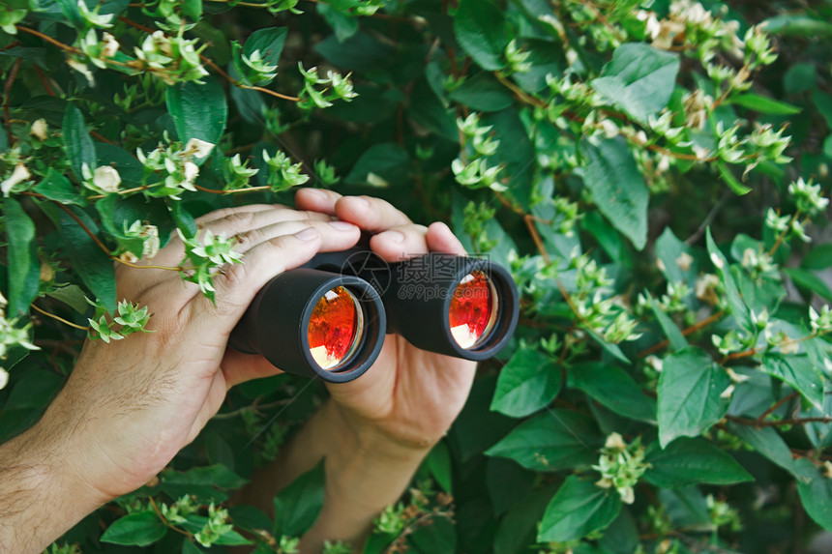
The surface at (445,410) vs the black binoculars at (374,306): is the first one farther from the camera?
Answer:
Yep
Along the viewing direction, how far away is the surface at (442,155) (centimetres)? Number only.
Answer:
52.8
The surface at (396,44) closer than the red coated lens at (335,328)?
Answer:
Nope
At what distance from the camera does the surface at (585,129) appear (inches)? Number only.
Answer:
17.7
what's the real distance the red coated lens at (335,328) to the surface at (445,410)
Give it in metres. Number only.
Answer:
0.112
